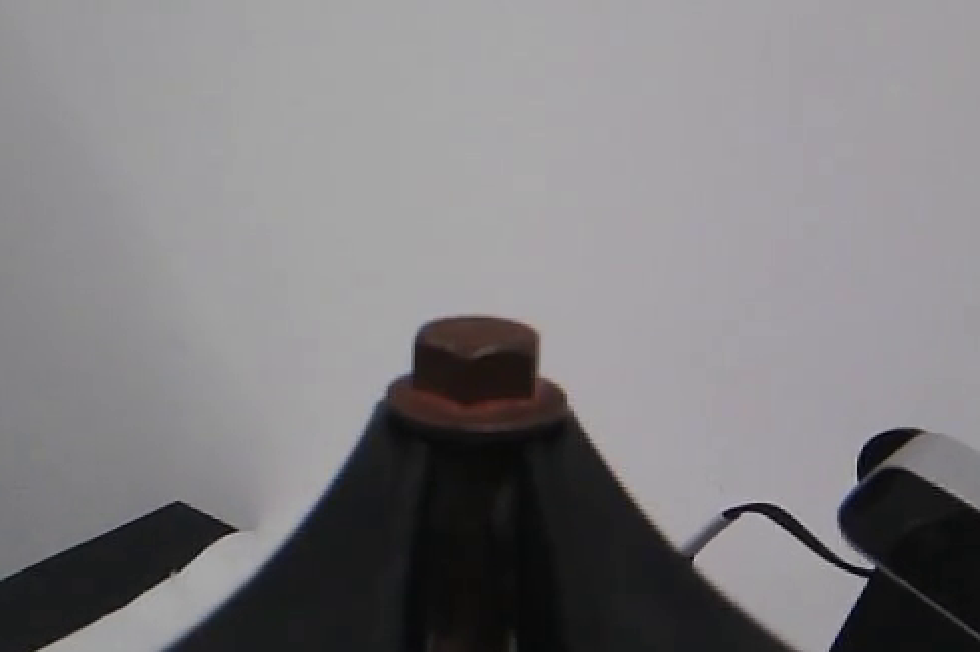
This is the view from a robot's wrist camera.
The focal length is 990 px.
[INFO] the rusty bolt z-depth (centimeters): 10.4
[INFO] the rusty bolt grip opening (centimeters): 1.4
